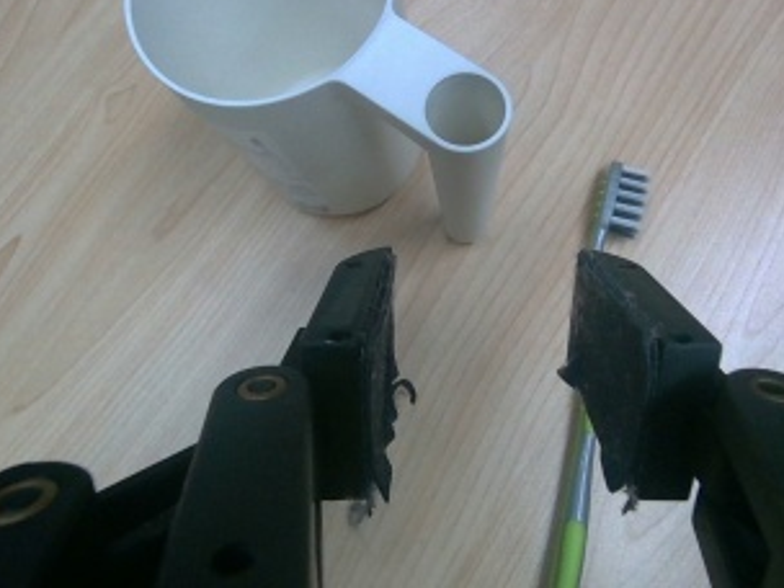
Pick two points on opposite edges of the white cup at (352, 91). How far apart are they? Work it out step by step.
Physical size ≈ 10.1 cm
Opposite edges: (135, 48), (509, 122)
Apparent size = √((509 - 135)² + (122 - 48)²) = 381 px
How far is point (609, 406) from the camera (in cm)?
8.9
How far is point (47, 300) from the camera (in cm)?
23.8
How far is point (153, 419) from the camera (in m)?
0.223
